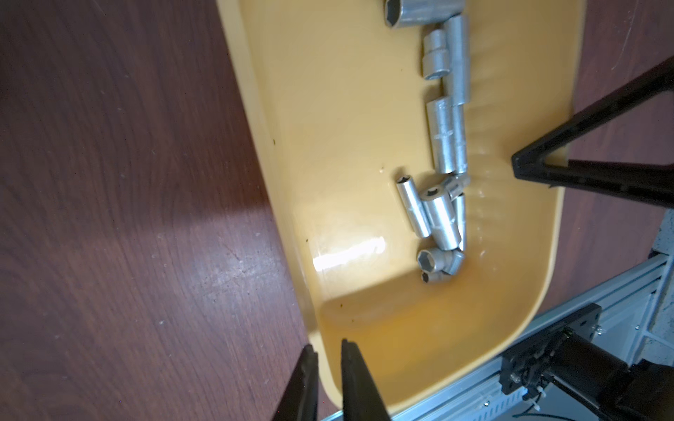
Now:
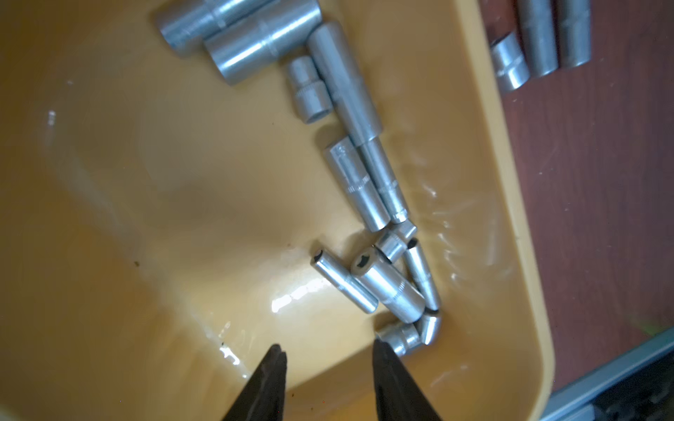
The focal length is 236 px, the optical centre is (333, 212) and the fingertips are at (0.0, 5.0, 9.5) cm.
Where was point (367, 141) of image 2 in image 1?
[457, 104]
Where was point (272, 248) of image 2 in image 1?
[369, 165]
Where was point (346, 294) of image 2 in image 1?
[410, 216]
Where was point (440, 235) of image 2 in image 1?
[480, 193]
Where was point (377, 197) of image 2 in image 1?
[453, 148]
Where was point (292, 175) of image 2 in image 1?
[400, 110]
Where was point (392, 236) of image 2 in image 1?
[454, 181]
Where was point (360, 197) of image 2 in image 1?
[441, 144]
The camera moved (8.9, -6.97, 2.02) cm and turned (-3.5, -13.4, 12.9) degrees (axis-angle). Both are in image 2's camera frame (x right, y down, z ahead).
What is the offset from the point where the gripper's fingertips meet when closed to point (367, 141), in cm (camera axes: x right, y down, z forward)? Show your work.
Match in image 1: (457, 104)
Lens distortion: small
Without the rotation = (457, 104) rotated by (3.5, 13.4, -12.9) degrees = (508, 29)
Parallax in x = 508 - 367 = 141 px
Pixels from centre = 508 - 333 = 175 px
Depth = (focal length · move right - pixels from centre · move ahead) / parallax = (236 · 8.9 - 175 · 2.02) / 141 = (2100.4 - 353.5) / 141 = 1746.9 / 141 = 12.4 cm
Right of the camera ≈ 1.8 cm
Down from the camera ≈ -3.5 cm
From the fingertips = (right, down, depth) - fingertips = (1.8, -3.5, 12.4) - (0.0, 5.0, 9.5) = (1.8, -8.5, 2.9) cm
Between the fingers? no
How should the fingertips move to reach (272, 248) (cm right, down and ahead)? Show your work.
Match in image 1: (369, 165)
Lens distortion: small
Without the rotation = (369, 165) rotated by (3.5, 13.4, -12.9) degrees = (415, 133)
Parallax in x = 415 - 272 = 143 px
Pixels from centre = 415 - 333 = 82 px
Depth = (focal length · move right - pixels from centre · move ahead) / parallax = (236 · 8.9 - 82 · 2.02) / 143 = (2100.4 - 165.64) / 143 = 1934.76 / 143 = 13.5 cm
Right of the camera = (x - centre x) · depth / focal length = (272 - 333) · 13.5 / 236 = -3.5 cm
Down from the camera = (y - centre y) · depth / focal length = (248 - 212) · 13.5 / 236 = 2.1 cm
From the fingertips = (right, down, depth) - fingertips = (-3.5, 2.1, 13.5) - (0.0, 5.0, 9.5) = (-3.5, -2.9, 4.0) cm
Between the fingers? no
